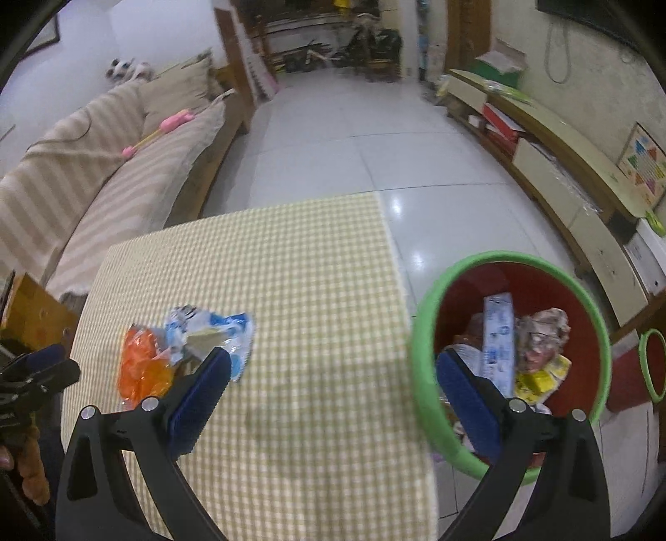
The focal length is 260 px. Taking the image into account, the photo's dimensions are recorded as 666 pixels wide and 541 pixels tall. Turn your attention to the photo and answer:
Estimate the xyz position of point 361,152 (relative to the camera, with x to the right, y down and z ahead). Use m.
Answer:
(0.146, -0.674, 1.221)

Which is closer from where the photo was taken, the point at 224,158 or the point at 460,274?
the point at 460,274

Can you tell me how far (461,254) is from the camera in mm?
801

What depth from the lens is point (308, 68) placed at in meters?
2.932

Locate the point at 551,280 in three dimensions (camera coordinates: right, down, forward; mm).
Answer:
(258, 0, 221)

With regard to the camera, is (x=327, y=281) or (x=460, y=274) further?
(x=327, y=281)

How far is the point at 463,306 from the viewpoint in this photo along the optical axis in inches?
11.58

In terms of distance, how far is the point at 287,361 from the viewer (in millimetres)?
227

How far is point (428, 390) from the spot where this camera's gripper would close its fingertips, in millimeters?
93

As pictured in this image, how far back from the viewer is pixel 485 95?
94.5 centimetres

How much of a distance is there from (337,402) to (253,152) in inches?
61.33

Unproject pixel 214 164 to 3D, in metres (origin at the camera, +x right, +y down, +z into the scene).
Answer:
(-0.559, -0.550, 1.024)

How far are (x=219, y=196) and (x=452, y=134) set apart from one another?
1436 mm

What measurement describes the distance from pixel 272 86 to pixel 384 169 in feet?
7.143

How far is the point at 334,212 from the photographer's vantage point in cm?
33.1

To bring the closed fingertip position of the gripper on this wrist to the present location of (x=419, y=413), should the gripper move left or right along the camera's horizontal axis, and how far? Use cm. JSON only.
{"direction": "right", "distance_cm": 6.9}

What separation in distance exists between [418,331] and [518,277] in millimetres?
164

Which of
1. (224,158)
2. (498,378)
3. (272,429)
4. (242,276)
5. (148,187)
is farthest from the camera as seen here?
(224,158)

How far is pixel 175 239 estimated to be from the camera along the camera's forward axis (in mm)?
347

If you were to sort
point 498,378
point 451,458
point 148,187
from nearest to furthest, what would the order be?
point 451,458 → point 498,378 → point 148,187

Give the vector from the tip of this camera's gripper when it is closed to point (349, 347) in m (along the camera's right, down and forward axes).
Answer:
(0.013, 0.025, 0.100)

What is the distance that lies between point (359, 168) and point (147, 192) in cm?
91.7

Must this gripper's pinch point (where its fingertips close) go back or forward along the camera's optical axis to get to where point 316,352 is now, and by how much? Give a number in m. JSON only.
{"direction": "forward", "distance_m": 0.100}

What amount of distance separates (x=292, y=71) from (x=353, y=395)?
14.733 ft

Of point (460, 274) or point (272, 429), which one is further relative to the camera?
point (460, 274)

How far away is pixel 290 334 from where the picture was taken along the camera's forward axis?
0.794ft

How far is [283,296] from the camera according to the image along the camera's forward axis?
0.268 m
